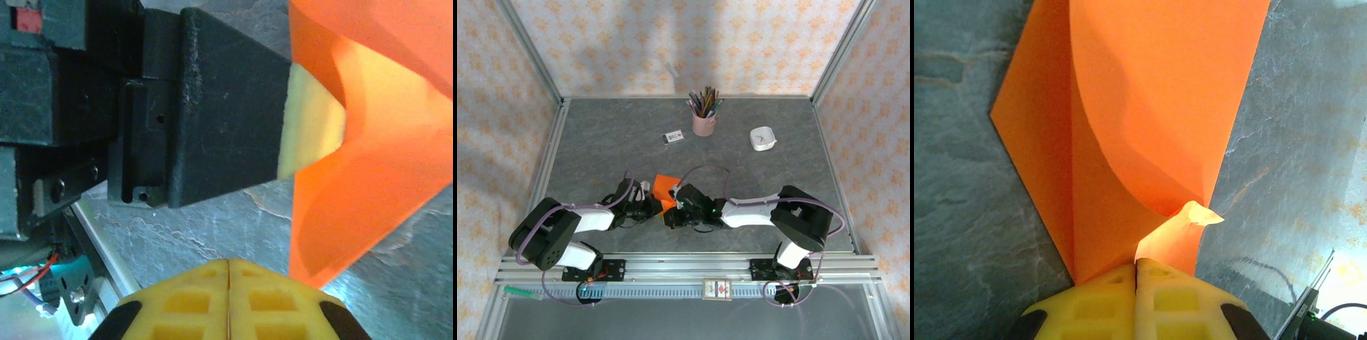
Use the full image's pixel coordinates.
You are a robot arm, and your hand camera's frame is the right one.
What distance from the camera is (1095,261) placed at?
0.075m

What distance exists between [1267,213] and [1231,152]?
8.7 centimetres

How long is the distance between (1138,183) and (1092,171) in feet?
0.062

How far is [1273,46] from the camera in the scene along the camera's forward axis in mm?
143

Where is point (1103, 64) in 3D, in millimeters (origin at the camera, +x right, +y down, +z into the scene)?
(-8, -26, 67)

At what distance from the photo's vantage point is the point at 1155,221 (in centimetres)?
9.0

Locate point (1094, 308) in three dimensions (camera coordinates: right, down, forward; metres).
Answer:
(-0.010, 0.031, 0.063)

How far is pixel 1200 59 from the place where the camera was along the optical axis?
0.311 feet

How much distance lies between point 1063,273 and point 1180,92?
65 mm

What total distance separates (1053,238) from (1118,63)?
0.046 m

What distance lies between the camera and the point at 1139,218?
0.084m

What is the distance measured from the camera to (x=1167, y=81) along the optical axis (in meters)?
0.086

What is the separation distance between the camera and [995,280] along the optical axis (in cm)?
6.0

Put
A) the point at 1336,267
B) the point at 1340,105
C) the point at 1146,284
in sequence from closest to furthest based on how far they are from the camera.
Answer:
1. the point at 1146,284
2. the point at 1340,105
3. the point at 1336,267

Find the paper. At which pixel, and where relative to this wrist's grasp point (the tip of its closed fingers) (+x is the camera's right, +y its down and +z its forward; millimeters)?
[1148, 106], offset (2, -54, -12)

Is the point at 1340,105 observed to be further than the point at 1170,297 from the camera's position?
Yes

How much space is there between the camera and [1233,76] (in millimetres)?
115

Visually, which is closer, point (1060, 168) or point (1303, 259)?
point (1060, 168)
